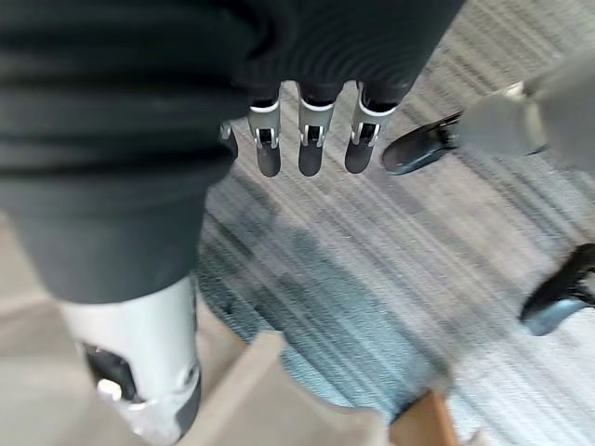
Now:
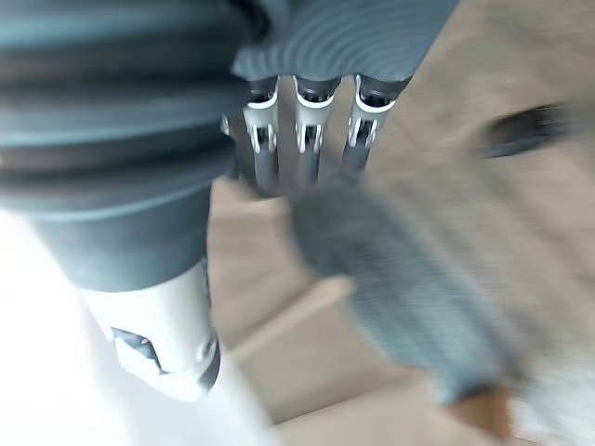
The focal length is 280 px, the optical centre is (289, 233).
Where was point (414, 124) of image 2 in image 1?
hidden
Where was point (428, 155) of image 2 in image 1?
[333, 165]
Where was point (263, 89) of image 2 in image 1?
on the gripper
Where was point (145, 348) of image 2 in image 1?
on the gripper
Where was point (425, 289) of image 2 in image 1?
[353, 298]
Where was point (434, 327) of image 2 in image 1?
[368, 336]
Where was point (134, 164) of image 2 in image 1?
on the gripper
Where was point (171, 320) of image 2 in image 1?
on the gripper
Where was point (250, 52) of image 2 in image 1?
on the gripper
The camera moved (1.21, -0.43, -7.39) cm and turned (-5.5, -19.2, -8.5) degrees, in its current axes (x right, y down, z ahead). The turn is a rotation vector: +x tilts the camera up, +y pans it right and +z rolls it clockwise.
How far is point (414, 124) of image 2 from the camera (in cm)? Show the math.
Same point in image 1: hidden, so can't triangulate
Depth by eye: about 55.2 cm
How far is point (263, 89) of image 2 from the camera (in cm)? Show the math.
Same point in image 1: it moves with the camera, so can't triangulate
Depth by eye: about 11.6 cm
